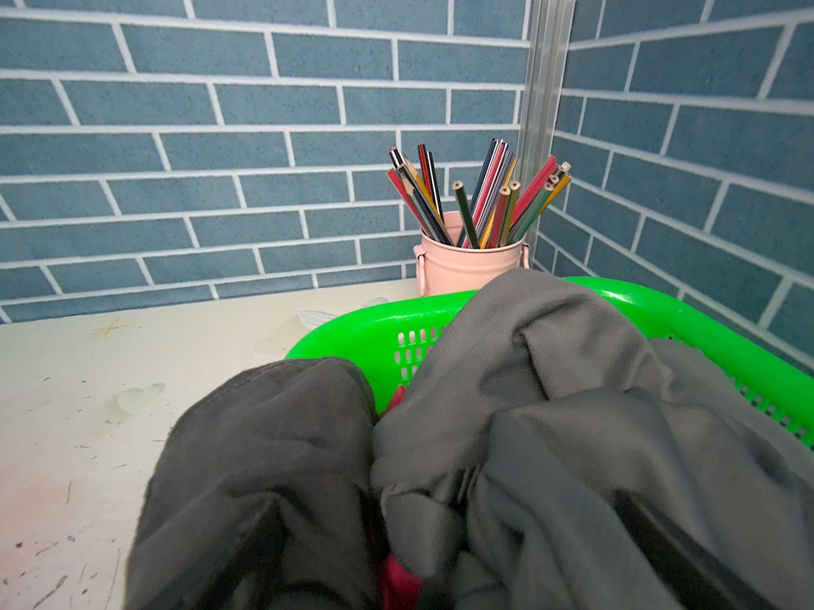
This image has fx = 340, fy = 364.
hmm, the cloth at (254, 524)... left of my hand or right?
left
